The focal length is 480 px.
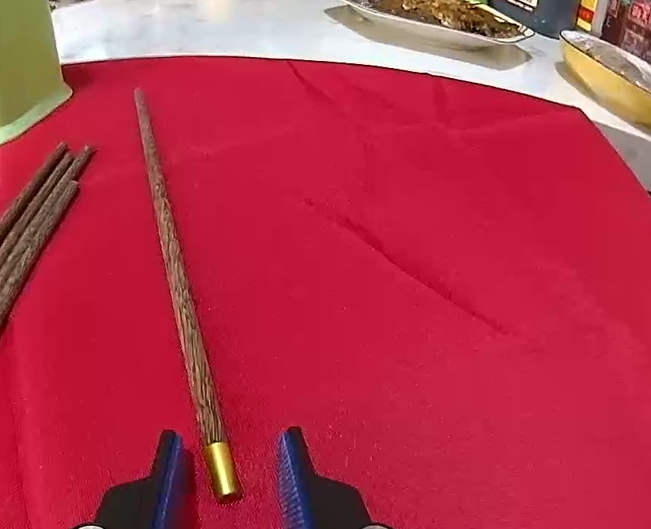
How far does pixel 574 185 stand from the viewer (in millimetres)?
256

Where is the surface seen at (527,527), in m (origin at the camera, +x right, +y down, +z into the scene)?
(0.063, 0.073, 0.118)

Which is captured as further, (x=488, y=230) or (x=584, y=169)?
(x=584, y=169)

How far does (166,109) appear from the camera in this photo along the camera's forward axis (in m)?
0.263

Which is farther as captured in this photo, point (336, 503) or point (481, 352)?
point (481, 352)

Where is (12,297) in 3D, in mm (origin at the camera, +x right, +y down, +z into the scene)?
(-114, 9, 149)

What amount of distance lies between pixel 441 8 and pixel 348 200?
0.339 m

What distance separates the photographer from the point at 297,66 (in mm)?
324

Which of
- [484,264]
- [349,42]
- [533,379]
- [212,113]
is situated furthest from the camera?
[349,42]

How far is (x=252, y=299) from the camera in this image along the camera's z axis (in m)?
0.165

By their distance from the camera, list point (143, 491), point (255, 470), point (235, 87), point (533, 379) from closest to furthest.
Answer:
point (143, 491)
point (255, 470)
point (533, 379)
point (235, 87)

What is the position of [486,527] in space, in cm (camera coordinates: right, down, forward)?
(4.9, 7.1, 11.7)

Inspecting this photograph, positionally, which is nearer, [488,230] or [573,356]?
[573,356]

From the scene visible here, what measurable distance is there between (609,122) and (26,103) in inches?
18.20

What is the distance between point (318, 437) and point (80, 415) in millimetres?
71

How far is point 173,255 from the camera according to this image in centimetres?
17.3

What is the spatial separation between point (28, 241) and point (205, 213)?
7.5 centimetres

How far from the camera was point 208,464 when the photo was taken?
0.120 meters

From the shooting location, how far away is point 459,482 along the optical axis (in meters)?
0.126

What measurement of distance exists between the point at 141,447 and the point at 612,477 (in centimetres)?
15.3

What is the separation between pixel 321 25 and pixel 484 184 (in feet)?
0.927

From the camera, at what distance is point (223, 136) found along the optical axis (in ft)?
0.798

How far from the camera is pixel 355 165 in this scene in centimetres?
23.4
